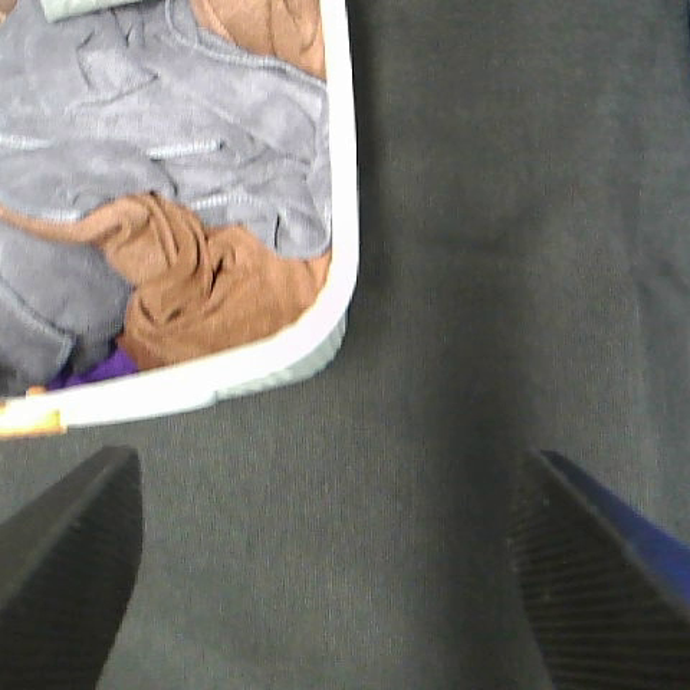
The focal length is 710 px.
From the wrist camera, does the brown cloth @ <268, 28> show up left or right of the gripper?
left

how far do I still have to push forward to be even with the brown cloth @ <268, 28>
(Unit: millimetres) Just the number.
370

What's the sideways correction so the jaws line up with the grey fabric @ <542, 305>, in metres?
right 0.139

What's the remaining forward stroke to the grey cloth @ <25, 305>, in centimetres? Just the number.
27.7

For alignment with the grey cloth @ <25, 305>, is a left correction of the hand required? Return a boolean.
true

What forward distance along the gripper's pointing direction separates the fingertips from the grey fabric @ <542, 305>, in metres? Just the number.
0.320

